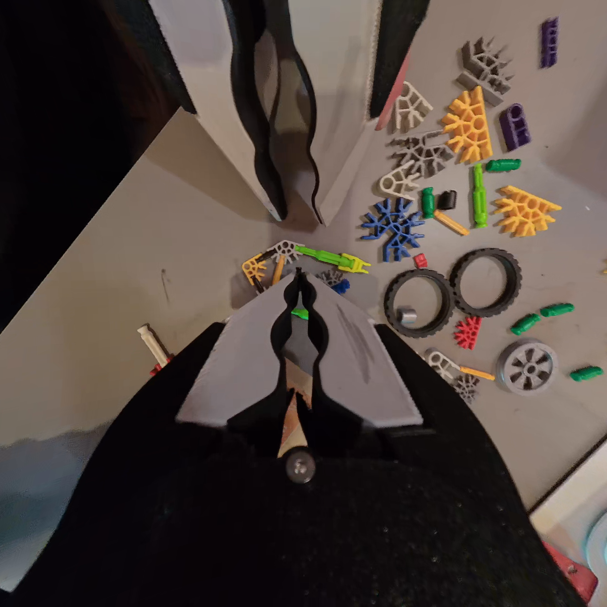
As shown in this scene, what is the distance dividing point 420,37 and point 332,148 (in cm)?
11.3

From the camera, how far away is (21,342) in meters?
0.160

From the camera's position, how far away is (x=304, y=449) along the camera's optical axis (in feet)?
0.204

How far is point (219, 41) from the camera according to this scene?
3.15 inches

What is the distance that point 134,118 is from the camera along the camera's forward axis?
9.53 inches

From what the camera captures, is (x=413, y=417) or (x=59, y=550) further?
(x=413, y=417)

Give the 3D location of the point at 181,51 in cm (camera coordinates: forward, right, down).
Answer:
(8.5, -4.0, -8.3)

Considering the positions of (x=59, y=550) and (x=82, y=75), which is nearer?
(x=59, y=550)

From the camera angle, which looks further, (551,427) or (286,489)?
(551,427)

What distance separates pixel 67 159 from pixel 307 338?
0.737ft

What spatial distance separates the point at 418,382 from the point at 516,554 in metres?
0.037

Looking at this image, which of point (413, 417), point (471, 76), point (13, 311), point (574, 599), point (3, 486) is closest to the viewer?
point (574, 599)

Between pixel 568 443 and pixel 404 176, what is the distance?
0.231m

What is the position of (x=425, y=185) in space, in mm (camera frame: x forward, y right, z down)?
(157, 75, -72)

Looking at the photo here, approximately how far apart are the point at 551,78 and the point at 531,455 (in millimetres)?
250

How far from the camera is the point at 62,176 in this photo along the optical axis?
0.193 meters

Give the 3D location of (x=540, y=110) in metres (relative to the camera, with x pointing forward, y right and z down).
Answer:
(0.152, 0.140, -0.114)

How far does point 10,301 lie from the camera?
0.195 meters

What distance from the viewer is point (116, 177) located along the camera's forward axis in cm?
23.1

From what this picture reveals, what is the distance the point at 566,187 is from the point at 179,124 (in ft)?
0.778

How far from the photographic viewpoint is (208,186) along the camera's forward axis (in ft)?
0.496

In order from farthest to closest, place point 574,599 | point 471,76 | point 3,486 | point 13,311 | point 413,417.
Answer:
1. point 13,311
2. point 3,486
3. point 471,76
4. point 413,417
5. point 574,599

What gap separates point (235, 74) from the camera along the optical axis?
0.089 meters
